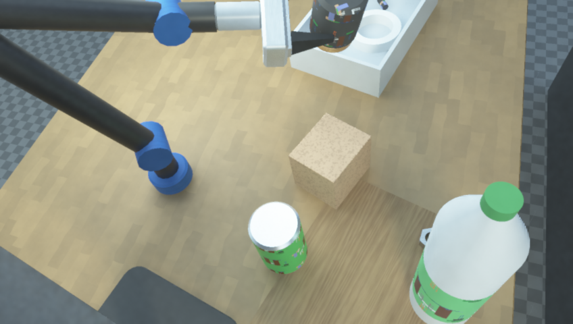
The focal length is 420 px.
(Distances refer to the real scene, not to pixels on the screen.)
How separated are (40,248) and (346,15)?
0.646 m

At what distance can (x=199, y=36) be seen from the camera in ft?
3.261

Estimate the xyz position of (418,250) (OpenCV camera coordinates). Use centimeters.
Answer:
(20.3, 13.6, 65.2)

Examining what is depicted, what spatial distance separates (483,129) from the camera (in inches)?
29.64

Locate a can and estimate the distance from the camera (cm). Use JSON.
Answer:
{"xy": [278, 237], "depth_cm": 57.7}

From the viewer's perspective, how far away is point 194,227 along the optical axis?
2.389 ft

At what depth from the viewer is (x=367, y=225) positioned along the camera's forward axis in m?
0.685

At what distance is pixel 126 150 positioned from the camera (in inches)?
33.10

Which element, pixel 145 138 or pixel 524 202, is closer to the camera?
pixel 145 138

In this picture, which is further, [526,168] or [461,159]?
[526,168]

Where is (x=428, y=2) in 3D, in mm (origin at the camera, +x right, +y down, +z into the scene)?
(292, -328, 872)

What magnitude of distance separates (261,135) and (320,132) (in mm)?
167

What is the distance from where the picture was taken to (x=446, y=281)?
17.38 inches

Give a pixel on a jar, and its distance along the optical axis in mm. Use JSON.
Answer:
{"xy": [337, 21], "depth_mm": 600}

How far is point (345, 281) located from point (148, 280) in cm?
31.1

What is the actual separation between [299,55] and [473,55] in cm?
34.7

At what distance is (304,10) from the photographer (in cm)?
99.3

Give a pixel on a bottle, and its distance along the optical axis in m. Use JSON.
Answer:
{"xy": [469, 254], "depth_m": 0.389}

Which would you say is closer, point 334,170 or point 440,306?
point 440,306

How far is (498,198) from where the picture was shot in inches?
13.85
